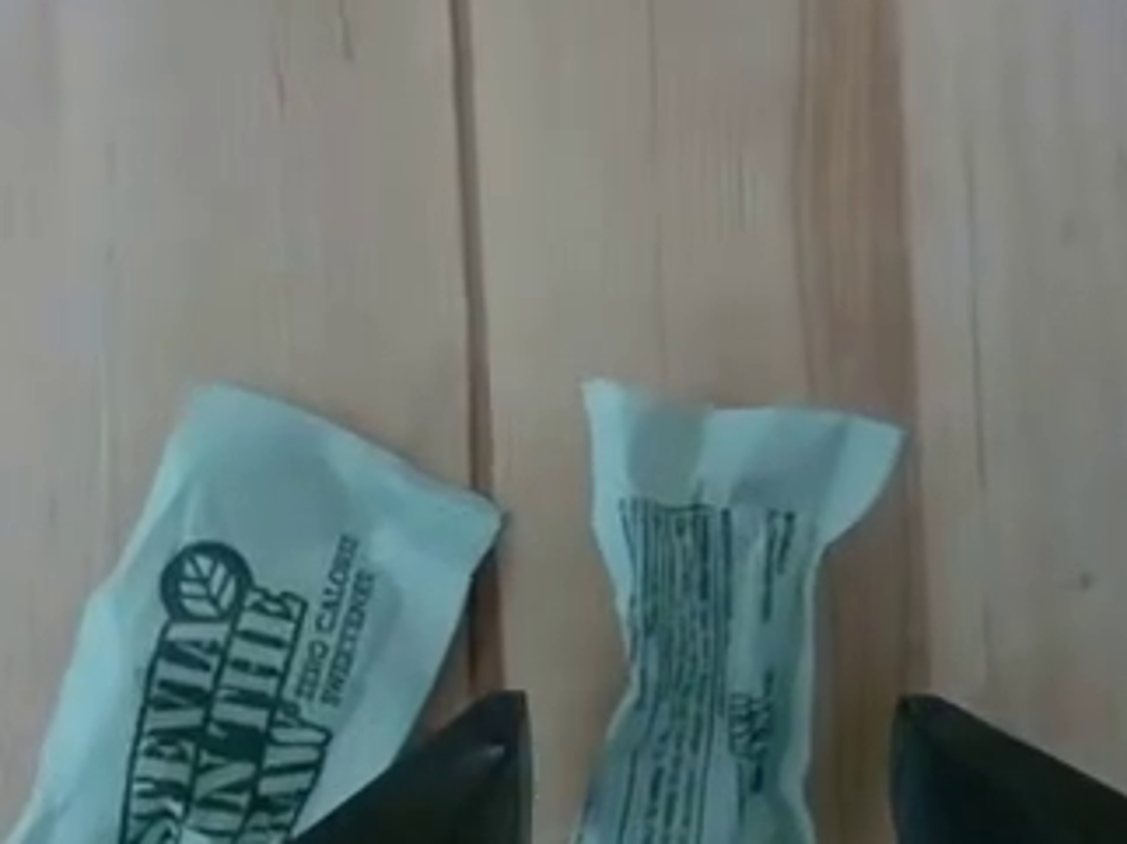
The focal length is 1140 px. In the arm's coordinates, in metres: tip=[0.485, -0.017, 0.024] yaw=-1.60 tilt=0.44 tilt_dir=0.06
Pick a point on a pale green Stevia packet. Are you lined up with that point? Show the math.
Pale green Stevia packet: at (729, 485)
Spot straight below the gripper: (716, 745)
Error right in the picture ≈ 0.001 m
Error up in the picture ≈ 0.024 m
Picture right, in the arm's axes = (cos(yaw), sin(yaw)) = (cos(-1.60), sin(-1.60)) = (-0.029, -1.000)
Picture up, in the arm's axes = (-sin(yaw), cos(yaw)) = (1.000, -0.029)
Move = error right × picture right + error up × picture up = 0.001 × (-0.029, -1.000) + 0.024 × (1.000, -0.029) = (0.024, -0.002) m
New position = tip + move = (0.485, -0.017) + (0.024, -0.002) = (0.509, -0.019) m
Length of the move = √(0.024² + (-0.002)²) = 0.024 m
Lined up (within 0.02 m)? 0.024 ≥ 0.02, so no
